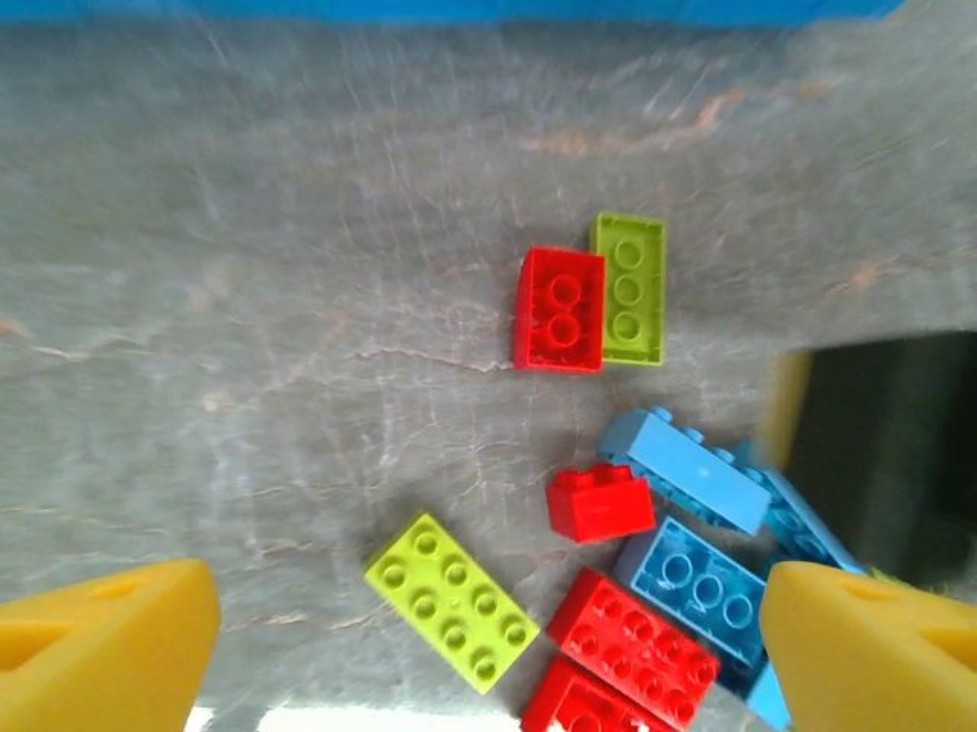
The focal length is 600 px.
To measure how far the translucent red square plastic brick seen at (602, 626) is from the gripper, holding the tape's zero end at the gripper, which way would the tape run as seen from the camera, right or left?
Right.
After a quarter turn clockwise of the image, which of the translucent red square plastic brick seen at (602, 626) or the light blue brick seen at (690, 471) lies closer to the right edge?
The light blue brick.
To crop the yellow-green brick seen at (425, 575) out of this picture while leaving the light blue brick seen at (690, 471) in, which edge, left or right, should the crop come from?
Left.
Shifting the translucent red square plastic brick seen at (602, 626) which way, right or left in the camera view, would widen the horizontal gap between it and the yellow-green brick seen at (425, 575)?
Right.
